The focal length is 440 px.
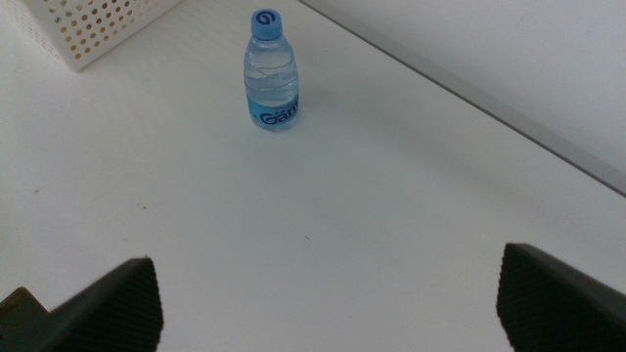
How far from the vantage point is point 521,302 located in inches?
4.04

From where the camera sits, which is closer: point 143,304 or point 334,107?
point 143,304

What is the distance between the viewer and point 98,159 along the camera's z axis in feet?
1.771

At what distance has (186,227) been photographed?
502 mm

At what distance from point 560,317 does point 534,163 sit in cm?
54.4

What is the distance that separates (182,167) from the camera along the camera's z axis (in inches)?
21.22

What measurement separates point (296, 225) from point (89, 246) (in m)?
0.229

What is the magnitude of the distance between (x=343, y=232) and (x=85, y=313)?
16.88 inches

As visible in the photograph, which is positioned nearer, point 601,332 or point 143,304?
point 601,332

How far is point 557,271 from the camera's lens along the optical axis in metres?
0.099

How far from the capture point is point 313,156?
0.560 metres

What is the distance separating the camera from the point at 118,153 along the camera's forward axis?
54.5 centimetres

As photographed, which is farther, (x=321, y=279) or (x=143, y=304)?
(x=321, y=279)

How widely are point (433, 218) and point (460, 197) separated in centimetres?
4.8

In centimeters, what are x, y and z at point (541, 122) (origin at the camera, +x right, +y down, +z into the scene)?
(33.0, -7.8, 62.5)

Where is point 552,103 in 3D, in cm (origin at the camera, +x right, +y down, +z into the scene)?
(32.9, -10.1, 59.4)

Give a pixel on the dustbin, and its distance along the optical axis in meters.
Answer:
(93, 27), 0.593 meters

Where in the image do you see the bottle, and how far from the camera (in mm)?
[269, 72], 482 mm

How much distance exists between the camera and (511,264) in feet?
0.359
